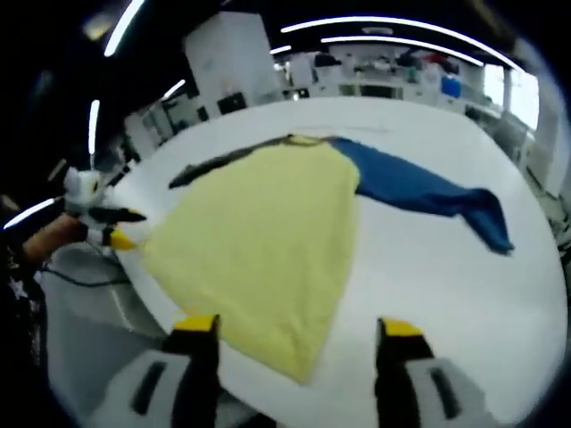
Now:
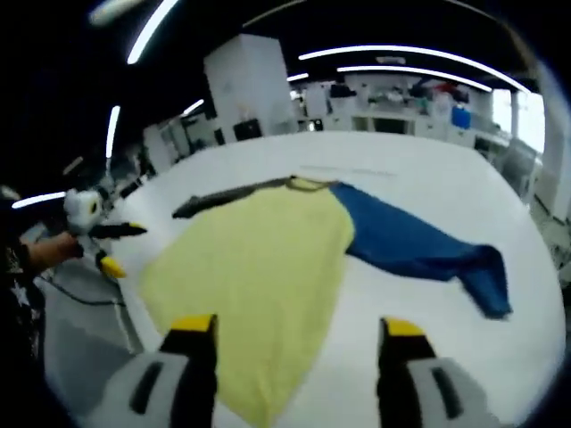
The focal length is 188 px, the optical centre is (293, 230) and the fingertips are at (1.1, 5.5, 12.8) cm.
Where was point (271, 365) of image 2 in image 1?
[301, 303]
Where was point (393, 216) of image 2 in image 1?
[395, 163]
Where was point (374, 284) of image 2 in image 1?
[386, 219]
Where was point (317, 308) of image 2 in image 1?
[336, 242]
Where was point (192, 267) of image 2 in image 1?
[198, 225]
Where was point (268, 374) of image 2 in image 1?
[299, 314]
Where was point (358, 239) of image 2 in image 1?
[364, 181]
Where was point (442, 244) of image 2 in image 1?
[444, 186]
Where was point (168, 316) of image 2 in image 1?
[178, 280]
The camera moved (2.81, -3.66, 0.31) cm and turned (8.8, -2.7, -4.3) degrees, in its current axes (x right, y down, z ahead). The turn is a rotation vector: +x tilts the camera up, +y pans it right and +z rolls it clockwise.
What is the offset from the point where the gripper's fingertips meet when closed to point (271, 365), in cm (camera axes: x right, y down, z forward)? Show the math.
Same point in image 1: (301, 303)
Lens distortion: too large to triangulate
Depth ≈ 14.2 cm
Right of the camera ≈ -2.1 cm
Down from the camera ≈ 12.6 cm
From the fingertips = (right, down, depth) − fingertips = (-2.1, 12.6, 14.2) − (1.1, 5.5, 12.8) = (-3.2, 7.1, 1.4) cm
Between the fingers? no
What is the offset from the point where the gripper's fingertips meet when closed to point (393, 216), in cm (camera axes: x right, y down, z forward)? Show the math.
Same point in image 1: (395, 163)
Lens distortion: too large to triangulate
Depth ≈ 28.0 cm
Right of the camera ≈ 16.7 cm
Down from the camera ≈ -2.5 cm
From the fingertips = (right, down, depth) − fingertips = (16.7, -2.5, 28.0) − (1.1, 5.5, 12.8) = (15.6, -8.0, 15.2) cm
Between the fingers? no
